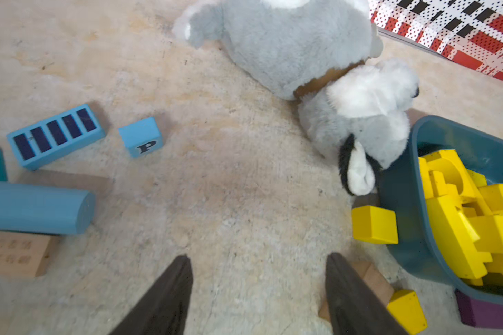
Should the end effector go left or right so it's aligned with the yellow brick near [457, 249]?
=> right
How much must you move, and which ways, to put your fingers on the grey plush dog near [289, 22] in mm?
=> right: 29; up: 78; forward: 164
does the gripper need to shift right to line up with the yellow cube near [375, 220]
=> Yep.
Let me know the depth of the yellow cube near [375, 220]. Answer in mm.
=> 228
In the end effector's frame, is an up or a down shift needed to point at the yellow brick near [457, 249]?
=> down
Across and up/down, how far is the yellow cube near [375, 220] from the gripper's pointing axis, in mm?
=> right: 115; down: 85
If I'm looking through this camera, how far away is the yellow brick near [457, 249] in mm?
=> 191
